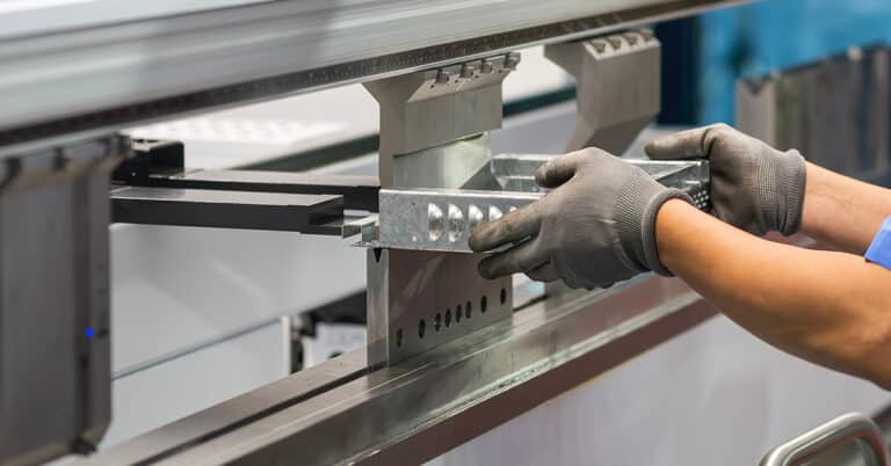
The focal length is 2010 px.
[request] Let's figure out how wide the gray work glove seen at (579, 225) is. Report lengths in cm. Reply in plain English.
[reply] The real width of the gray work glove seen at (579, 225) is roughly 11.9cm.
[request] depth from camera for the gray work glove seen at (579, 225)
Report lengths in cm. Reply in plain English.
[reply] Seen from the camera, the gray work glove seen at (579, 225) lies at a depth of 177.2cm.
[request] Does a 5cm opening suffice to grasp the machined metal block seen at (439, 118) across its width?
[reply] nope
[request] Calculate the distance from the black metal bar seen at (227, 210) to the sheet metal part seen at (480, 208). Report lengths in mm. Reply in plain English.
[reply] The black metal bar seen at (227, 210) and the sheet metal part seen at (480, 208) sit about 219mm from each other.
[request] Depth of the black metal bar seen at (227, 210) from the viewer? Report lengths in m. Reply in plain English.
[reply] The depth of the black metal bar seen at (227, 210) is 1.729m.
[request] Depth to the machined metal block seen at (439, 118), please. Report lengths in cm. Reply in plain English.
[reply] The range from the camera to the machined metal block seen at (439, 118) is 187.6cm.
